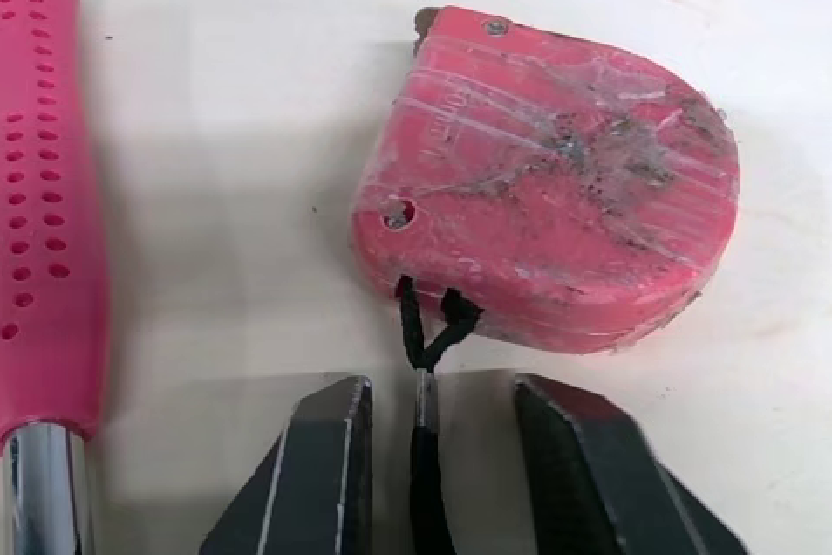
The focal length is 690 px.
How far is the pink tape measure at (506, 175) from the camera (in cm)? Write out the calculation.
Actual size ≈ 5.3 cm
Endpoints: (383, 133), (723, 251)
Apparent size = √((723 − 383)² + (251 − 133)²) = 360 px
Depth = focal length × actual size / apparent size = 690 × 5.3 / 360 = 10.2 cm
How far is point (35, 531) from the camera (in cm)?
8.4
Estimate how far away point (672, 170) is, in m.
0.104
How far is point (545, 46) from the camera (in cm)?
11.6
